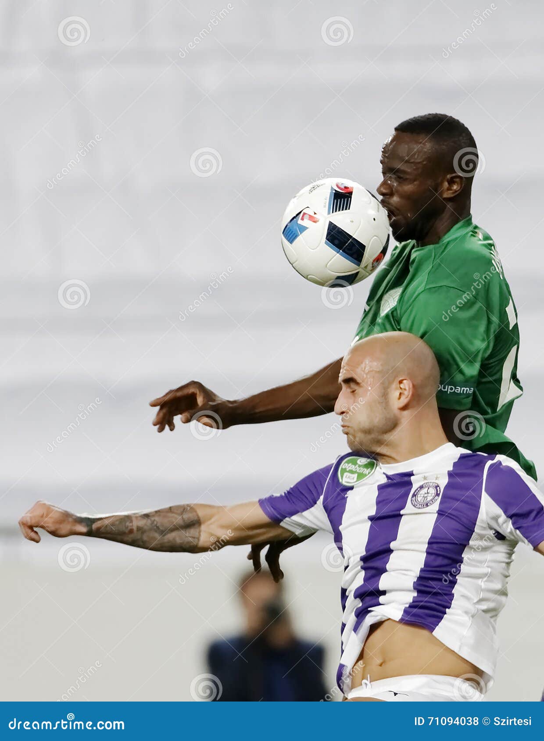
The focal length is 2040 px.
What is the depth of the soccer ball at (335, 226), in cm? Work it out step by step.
Endpoints: (335, 177), (335, 287)
Actual size ≈ 27.2 cm
Size in pixels = 287 − 177 = 110 px
Depth = focal length × actual size / size in pixels = 2040 × 27.2 / 110 = 504.4 cm
